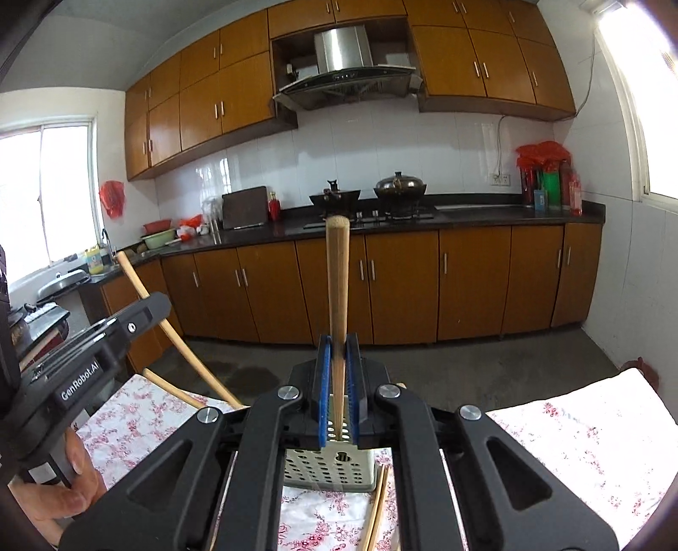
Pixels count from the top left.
real distance the spot at pixel x=548, y=172 to the spot at pixel x=215, y=355	8.8 feet
the spot at pixel x=548, y=172 depth	4.1 feet
foreground pick, the spot at pixel x=162, y=290 vs the spot at pixel x=140, y=394	the spot at pixel x=140, y=394
